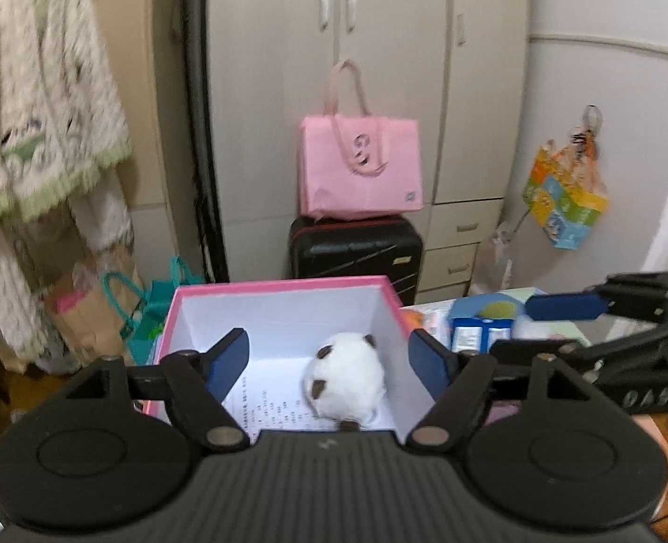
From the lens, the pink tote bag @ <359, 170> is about 89.8 cm away.
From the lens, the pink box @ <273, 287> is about 33.7 cm away.
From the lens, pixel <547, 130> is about 97.8 cm away.
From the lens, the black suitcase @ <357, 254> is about 91.4 cm away.
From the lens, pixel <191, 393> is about 7.7 cm away.
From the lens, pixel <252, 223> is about 103.0 cm away.
